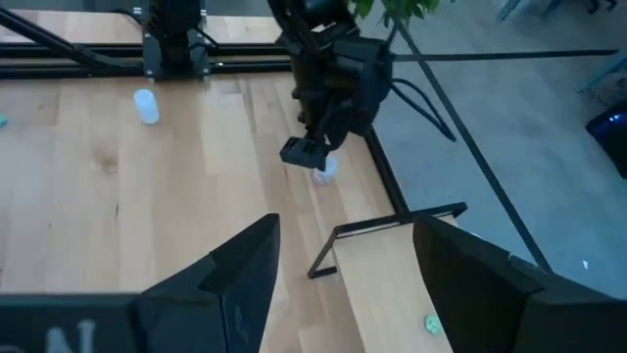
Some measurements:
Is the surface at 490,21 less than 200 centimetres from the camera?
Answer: no
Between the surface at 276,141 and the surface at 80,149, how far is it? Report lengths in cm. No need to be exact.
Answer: about 34 centimetres
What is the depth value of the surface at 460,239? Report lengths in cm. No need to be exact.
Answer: about 8 centimetres
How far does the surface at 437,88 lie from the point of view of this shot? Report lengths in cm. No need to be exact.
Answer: about 218 centimetres
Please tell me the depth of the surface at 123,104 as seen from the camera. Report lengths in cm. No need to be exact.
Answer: about 60 centimetres
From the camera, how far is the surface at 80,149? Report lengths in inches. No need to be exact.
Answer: about 21 inches
